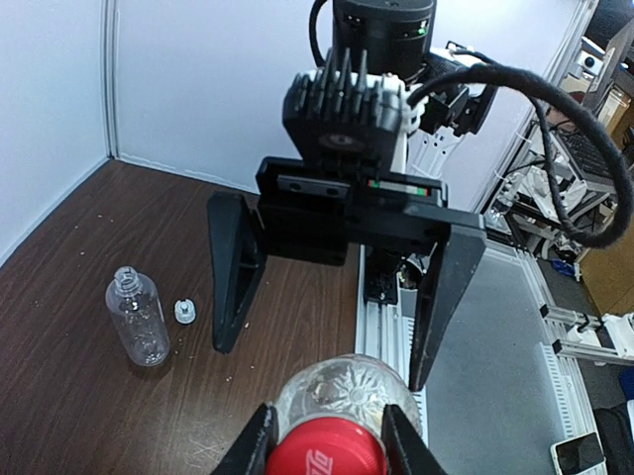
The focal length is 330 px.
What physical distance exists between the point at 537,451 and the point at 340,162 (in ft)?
2.080

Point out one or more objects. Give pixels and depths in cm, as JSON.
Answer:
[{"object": "label", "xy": [137, 317], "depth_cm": 34.6}, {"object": "white cap", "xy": [183, 311], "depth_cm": 48.6}]

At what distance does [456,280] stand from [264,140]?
70.5 cm

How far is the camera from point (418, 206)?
15.4 centimetres

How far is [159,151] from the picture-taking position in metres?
0.803

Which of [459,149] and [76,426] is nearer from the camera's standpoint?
[76,426]

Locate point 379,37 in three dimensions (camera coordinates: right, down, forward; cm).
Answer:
(2.8, -10.8, 14.7)

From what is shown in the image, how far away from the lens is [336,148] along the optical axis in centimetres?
11.9

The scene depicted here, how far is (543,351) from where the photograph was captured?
631 mm

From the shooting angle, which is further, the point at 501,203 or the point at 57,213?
the point at 501,203

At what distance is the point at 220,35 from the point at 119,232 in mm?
471

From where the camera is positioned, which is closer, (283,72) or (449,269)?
(449,269)

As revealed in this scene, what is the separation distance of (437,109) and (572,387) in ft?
2.351

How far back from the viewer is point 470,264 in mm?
143

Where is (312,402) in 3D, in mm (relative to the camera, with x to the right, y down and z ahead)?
(-4, 51, 102)

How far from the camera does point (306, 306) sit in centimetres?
58.4

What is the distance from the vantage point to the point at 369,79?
0.095m

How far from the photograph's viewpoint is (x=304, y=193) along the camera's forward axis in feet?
0.574
